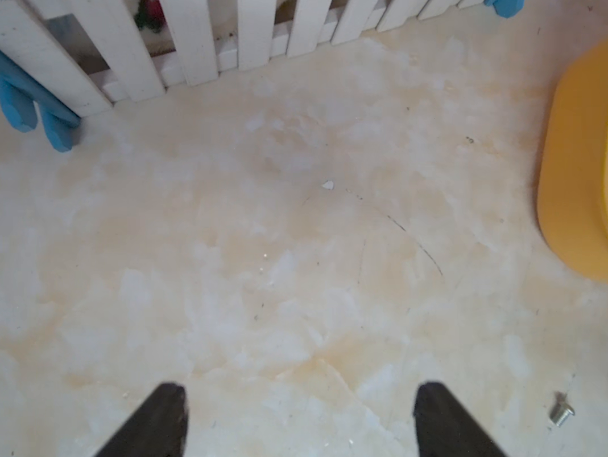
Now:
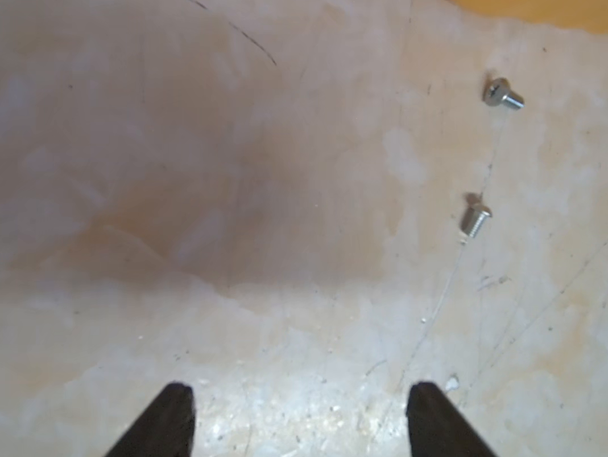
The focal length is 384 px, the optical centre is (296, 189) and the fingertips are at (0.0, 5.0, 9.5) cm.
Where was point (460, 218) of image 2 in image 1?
[550, 409]
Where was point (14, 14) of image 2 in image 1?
[295, 213]
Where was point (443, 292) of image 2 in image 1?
out of view
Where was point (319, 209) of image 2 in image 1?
[455, 380]
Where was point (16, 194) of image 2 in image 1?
[272, 325]
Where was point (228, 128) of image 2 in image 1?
[406, 310]
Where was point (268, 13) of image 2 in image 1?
[442, 241]
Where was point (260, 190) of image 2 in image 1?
[419, 358]
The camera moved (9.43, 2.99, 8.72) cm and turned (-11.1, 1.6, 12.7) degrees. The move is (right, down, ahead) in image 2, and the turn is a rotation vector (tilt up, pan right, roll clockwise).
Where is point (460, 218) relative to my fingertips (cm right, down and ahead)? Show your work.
Same point in image 1: (550, 409)
Lens distortion: small
With the camera's turn undone = (550, 409) rotated by (11.1, -1.6, -12.7) degrees = (548, 264)
Shift in x = 548 - 460 = 88 px
Pixels from centre = 548 - 296 = 252 px
Depth = (focal length × move right - pixels from centre × move ahead) / shift = (384 × 9.43 - 252 × 8.72) / 88 = (3621.12 - 2197.44) / 88 = 1423.68 / 88 = 16.2 cm
Right of the camera = (x - centre x) × depth / focal length = (460 - 296) × 16.2 / 384 = 6.9 cm
Down from the camera = (y - centre y) × depth / focal length = (218 - 189) × 16.2 / 384 = 1.2 cm
Offset = (right, down, depth) - fingertips = (6.9, 1.2, 16.2) - (0.0, 5.0, 9.5) = (6.9, -3.8, 6.7) cm
Would closing now pinch that exact spot? no
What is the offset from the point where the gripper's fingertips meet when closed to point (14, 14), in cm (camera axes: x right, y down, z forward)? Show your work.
Same point in image 1: (295, 213)
Lens distortion: small
With the camera's turn undone = (295, 213) rotated by (11.1, -1.6, -12.7) degrees = (281, 140)
Shift in x = 281 - 14 = 267 px
Pixels from centre = 281 - 296 = -15 px
Depth = (focal length × move right - pixels from centre × move ahead) / shift = (384 × 9.43 - (-15) × 8.72) / 267 = (3621.12 - (-130.8)) / 267 = 3751.92 / 267 = 14.1 cm
Right of the camera ≈ -10.4 cm
Down from the camera ≈ -6.0 cm
Offset = (right, down, depth) - fingertips = (-10.4, -6.0, 14.1) - (0.0, 5.0, 9.5) = (-10.4, -11.0, 4.6) cm
Would closing now pinch that exact spot? no
